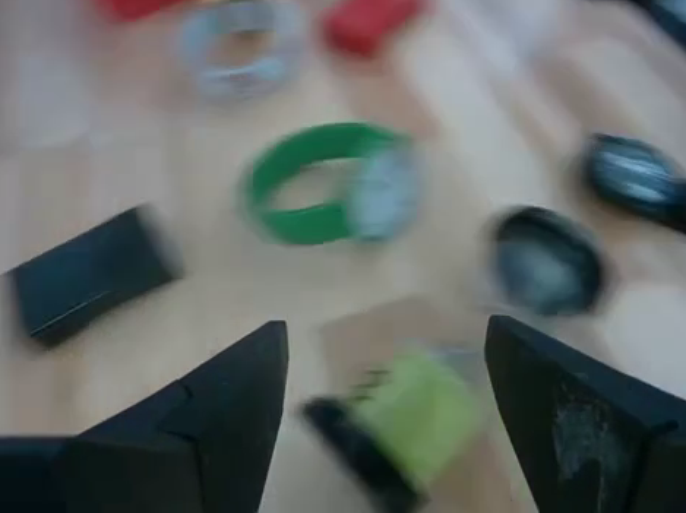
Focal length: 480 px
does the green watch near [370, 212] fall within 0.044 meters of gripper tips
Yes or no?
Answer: no
